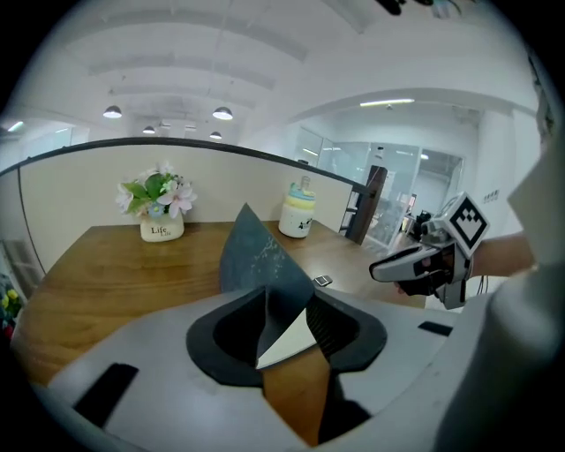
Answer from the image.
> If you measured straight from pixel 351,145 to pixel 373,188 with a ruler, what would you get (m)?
3.06 m
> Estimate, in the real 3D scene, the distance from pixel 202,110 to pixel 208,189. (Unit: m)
5.86 m
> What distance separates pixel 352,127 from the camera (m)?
3.09 m
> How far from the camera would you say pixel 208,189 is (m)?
0.41 m
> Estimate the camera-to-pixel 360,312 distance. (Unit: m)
0.06 m
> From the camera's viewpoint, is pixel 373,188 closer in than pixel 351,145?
Yes
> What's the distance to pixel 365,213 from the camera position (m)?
1.26 m
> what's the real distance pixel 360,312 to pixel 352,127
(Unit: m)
4.55 m
